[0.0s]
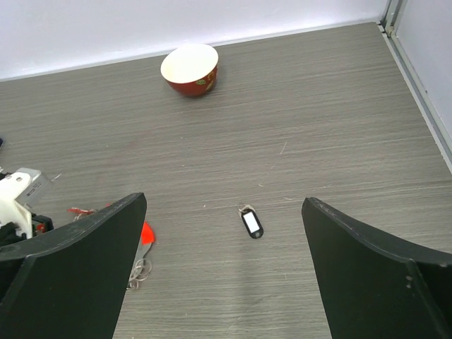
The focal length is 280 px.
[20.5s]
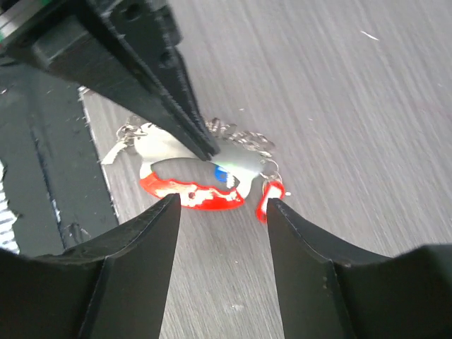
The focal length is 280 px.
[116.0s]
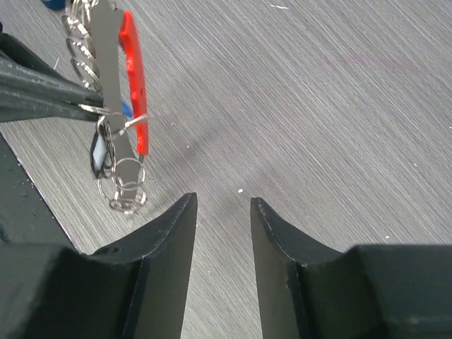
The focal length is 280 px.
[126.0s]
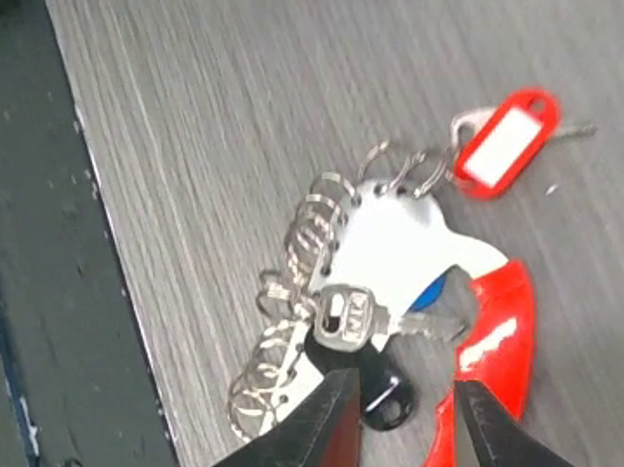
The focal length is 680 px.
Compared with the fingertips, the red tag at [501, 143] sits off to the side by 3 centimetres right.
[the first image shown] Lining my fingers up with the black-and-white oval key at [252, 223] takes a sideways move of 4 centimetres right.
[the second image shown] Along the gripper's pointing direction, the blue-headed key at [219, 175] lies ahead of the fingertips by 11 centimetres.
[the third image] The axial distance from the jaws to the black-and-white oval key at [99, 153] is 3 centimetres.
